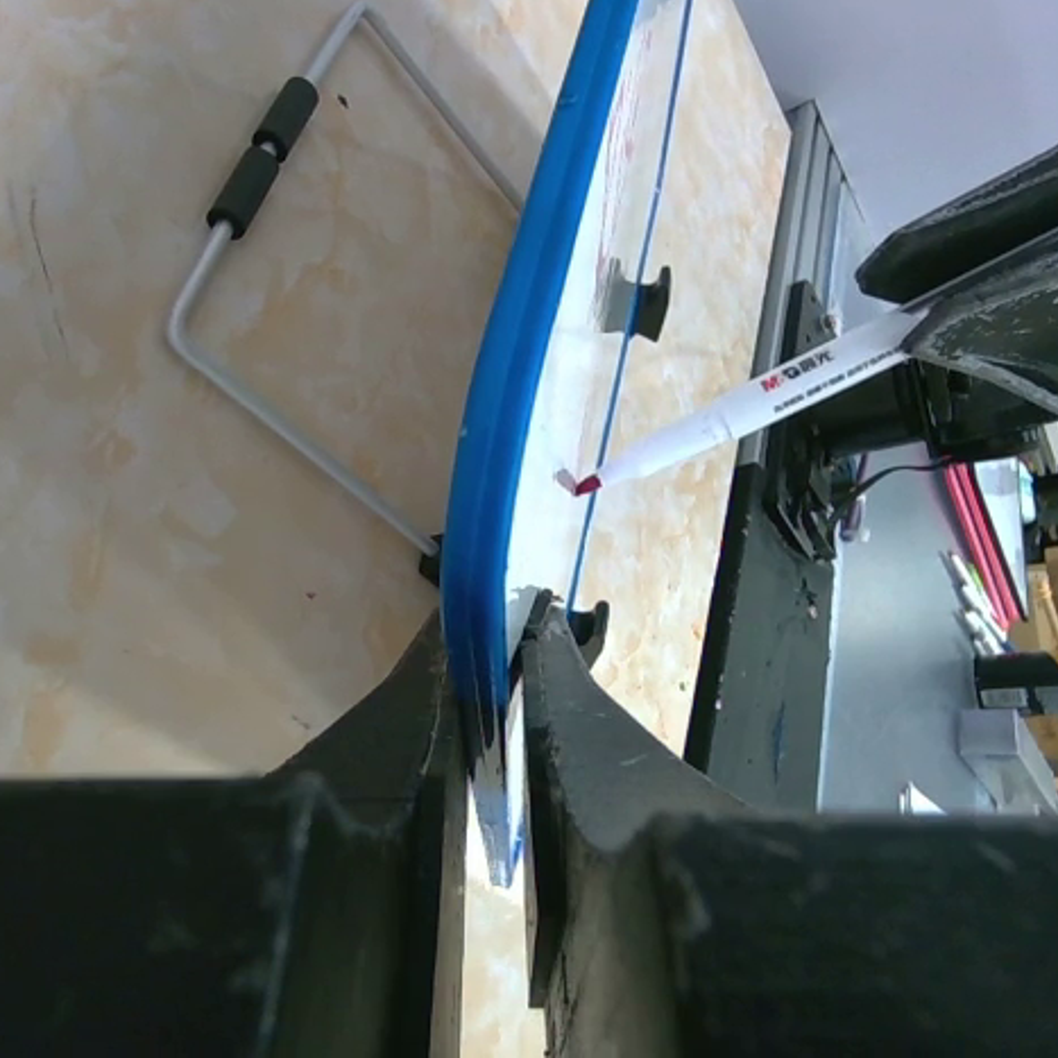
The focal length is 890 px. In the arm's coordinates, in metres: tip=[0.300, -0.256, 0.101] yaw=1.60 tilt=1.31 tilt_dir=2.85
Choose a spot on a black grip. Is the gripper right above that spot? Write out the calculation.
Black grip: at (297, 100)
Going straight down, the gripper lands at: (204, 671)
Offset right in the picture ≈ 0.007 m
Offset up in the picture ≈ 0.163 m
Picture right, in the arm's axes = (cos(yaw), sin(yaw)) = (cos(1.60), sin(1.60)) = (-0.029, 1.000)
Picture up, in the arm's axes = (-sin(yaw), cos(yaw)) = (-1.000, -0.029)
Move = offset right * picture right + offset up * picture up = 0.007 * (-0.029, 1.000) + 0.163 * (-1.000, -0.029) = (-0.163, 0.002) m
Target = tip + move = (0.300, -0.256) + (-0.163, 0.002) = (0.137, -0.254) m
Distance to move = sqrt((-0.163)^2 + 0.002^2) = 0.163 m
Lined up (within 0.02 m)? 0.163 >= 0.02, so no
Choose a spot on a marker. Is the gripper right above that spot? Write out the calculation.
Marker: at (871, 350)
Going straight down, the gripper lands at: (204, 671)
Offset right in the picture ≈ 0.061 m
Offset up in the picture ≈ 0.059 m
Picture right, in the arm's axes = (cos(yaw), sin(yaw)) = (cos(1.60), sin(1.60)) = (-0.029, 1.000)
Picture up, in the arm's axes = (-sin(yaw), cos(yaw)) = (-1.000, -0.029)
Move = offset right * picture right + offset up * picture up = 0.061 * (-0.029, 1.000) + 0.059 * (-1.000, -0.029) = (-0.061, 0.059) m
Target = tip + move = (0.300, -0.256) + (-0.061, 0.059) = (0.239, -0.197) m
Distance to move = sqrt((-0.061)^2 + 0.059^2) = 0.085 m
Lined up (within 0.02 m)? 0.085 >= 0.02, so no
